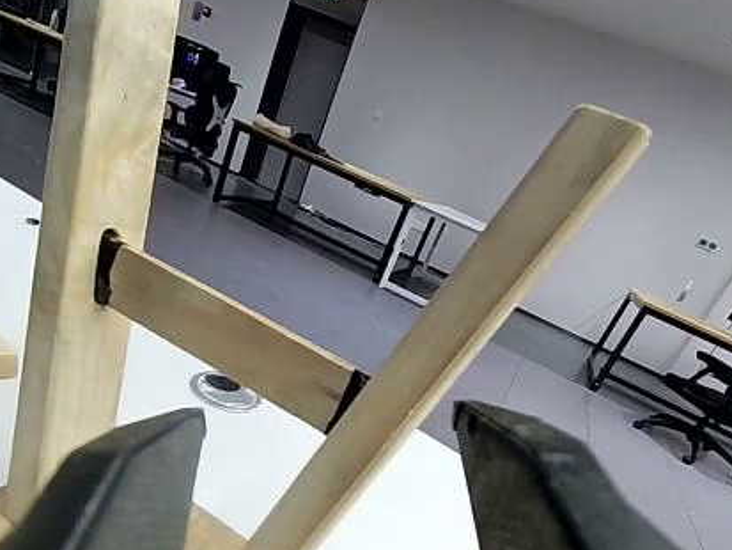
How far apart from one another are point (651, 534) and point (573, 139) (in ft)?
0.341

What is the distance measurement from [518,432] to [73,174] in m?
0.164

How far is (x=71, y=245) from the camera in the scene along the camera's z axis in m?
0.183

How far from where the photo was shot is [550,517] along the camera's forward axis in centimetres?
6.3

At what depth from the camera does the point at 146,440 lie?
0.075 m

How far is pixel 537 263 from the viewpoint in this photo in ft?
0.463

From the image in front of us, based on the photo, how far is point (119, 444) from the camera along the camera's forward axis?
2.87 inches

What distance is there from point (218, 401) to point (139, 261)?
8.26 inches

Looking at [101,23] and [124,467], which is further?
[101,23]

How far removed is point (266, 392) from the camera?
17.6 centimetres

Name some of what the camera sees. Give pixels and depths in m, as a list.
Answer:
- standing legs (105, 192): 0.188 m

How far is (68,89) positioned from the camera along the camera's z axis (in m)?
0.174

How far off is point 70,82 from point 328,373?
120 millimetres

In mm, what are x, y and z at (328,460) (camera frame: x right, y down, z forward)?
(-11, 57, 158)

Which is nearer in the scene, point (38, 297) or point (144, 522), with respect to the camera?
point (144, 522)

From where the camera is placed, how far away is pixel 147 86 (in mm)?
192

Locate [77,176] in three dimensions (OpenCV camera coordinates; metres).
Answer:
(-0.093, -0.031, 0.178)
